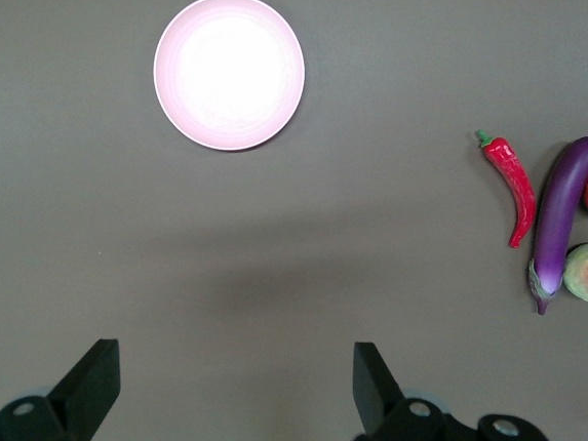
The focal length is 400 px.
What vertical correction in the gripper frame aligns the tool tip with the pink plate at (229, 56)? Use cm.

21.9 centimetres up

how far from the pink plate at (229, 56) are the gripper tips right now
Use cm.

44.3 centimetres

